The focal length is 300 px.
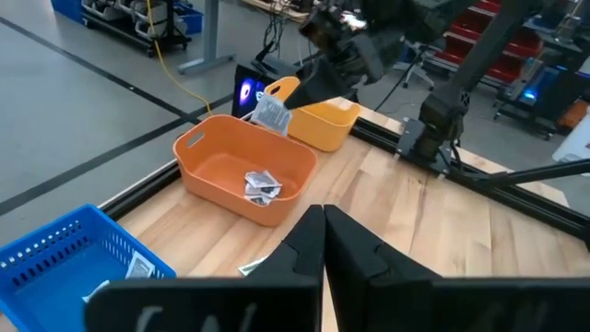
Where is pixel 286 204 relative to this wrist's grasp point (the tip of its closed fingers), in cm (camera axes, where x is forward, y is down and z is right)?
(30.4, 3.0, -2.6)

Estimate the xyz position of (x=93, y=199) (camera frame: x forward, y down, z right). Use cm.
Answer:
(141.3, 14.8, -97.5)

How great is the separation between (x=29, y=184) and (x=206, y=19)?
6.340 feet

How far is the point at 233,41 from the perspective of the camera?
132.11 inches

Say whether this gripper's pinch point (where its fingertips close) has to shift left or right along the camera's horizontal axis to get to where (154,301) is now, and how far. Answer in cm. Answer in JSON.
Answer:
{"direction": "left", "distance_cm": 2.6}

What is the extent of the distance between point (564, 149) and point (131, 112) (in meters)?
3.849

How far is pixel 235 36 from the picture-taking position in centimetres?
349.0

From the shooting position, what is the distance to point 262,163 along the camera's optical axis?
54.8 centimetres

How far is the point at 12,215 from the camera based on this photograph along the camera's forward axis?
4.144ft

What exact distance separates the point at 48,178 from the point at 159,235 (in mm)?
1469

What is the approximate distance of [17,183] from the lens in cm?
138.8

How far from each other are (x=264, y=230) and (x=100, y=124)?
186.1cm

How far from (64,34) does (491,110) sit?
4541mm

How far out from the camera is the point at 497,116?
3508 mm

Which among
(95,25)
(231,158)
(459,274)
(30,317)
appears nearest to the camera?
(30,317)

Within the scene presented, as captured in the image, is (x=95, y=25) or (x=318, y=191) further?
(x=95, y=25)

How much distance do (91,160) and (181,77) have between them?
1200mm

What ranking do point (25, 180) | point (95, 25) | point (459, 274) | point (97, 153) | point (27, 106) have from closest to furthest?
point (459, 274) < point (25, 180) < point (97, 153) < point (27, 106) < point (95, 25)

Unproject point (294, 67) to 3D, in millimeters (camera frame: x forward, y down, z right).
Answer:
(1433, -485, -14)

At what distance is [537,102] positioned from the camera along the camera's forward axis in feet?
10.959

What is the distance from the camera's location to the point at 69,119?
1.816 m

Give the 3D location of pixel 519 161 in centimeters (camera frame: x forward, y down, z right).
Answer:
(274.7, -6.3, 206.5)

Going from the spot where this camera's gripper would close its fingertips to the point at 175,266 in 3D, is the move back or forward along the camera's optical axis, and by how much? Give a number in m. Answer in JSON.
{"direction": "forward", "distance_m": 0.268}

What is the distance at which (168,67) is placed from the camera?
2625mm

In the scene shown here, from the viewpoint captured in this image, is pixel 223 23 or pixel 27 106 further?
pixel 223 23

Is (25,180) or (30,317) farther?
(25,180)

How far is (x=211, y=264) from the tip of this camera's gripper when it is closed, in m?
0.325
